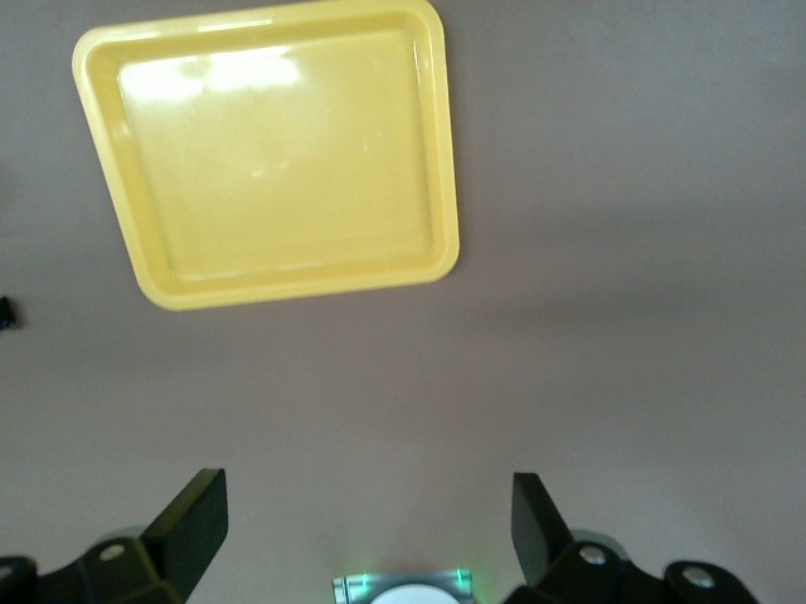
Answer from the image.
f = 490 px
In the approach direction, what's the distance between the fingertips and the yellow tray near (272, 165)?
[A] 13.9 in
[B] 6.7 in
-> [A]
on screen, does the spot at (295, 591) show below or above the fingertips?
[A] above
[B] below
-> [B]
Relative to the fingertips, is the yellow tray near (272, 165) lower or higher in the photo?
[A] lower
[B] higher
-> [B]
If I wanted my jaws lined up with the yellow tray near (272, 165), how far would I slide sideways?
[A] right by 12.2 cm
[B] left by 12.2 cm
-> [B]
